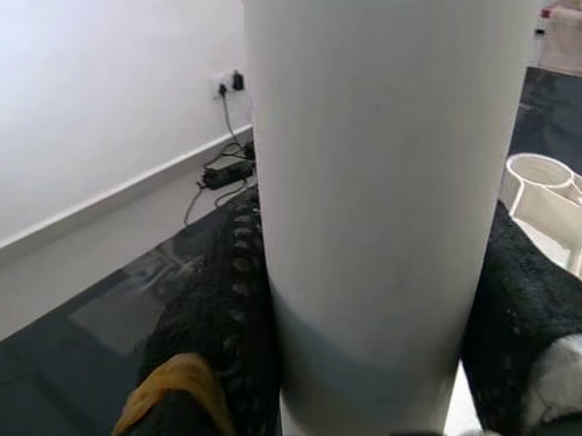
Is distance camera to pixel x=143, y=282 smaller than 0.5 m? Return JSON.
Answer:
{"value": true}
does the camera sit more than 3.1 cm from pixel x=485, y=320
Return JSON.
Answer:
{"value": true}
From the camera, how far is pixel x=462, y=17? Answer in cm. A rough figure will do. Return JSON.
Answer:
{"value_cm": 5}
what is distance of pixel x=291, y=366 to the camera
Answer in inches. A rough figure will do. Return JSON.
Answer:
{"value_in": 3}
